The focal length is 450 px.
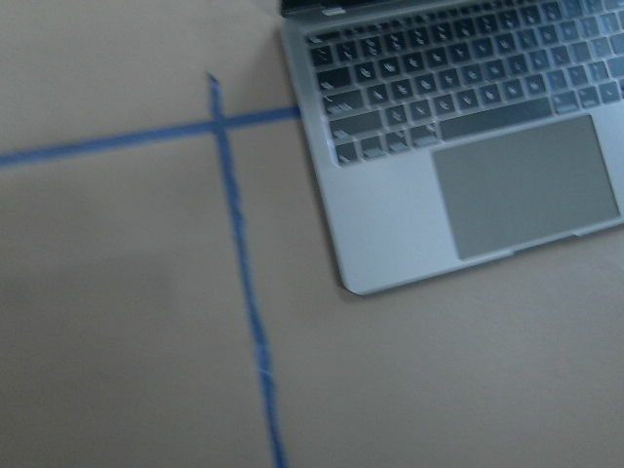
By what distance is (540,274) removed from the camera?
344 mm

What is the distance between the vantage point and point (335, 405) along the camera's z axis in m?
0.318

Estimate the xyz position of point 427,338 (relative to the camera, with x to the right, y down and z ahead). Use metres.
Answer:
(0.084, 0.074, 0.330)

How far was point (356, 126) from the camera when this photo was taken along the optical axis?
1.100ft

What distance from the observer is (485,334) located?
1.098 ft

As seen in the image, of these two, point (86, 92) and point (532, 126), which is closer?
point (86, 92)

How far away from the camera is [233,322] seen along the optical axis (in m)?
0.317

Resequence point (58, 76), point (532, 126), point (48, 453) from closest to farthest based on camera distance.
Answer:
point (48, 453) → point (58, 76) → point (532, 126)

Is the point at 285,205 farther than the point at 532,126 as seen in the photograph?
No

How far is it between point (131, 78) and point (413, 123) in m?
0.210

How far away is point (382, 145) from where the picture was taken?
33.7 cm

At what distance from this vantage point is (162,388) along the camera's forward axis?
1.009 feet

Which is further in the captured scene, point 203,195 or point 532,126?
point 532,126

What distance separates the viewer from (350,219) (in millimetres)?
331

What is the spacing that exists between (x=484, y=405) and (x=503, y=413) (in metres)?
0.016

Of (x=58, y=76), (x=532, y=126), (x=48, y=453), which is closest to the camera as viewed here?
(x=48, y=453)

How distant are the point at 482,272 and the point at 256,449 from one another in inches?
8.08

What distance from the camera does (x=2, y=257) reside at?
0.305 m

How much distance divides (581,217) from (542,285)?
0.062 m

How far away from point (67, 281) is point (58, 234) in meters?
0.033

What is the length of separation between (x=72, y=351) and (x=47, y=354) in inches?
0.64

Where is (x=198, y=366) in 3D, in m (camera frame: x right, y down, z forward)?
(-0.078, 0.089, 0.312)

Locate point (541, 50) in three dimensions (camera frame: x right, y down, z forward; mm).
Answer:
(182, -148, 359)
